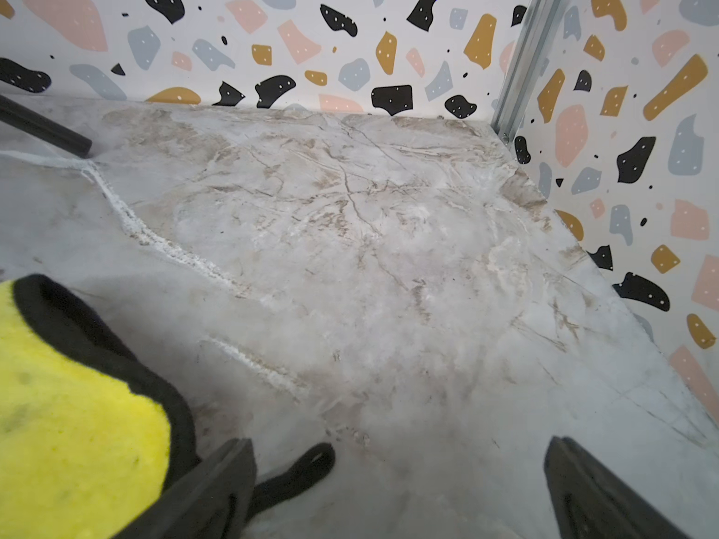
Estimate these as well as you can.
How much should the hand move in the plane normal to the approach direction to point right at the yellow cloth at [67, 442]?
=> It's 131 millimetres left and 21 millimetres down in the gripper's frame.
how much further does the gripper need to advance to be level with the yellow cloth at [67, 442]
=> I'd say 18 millimetres.
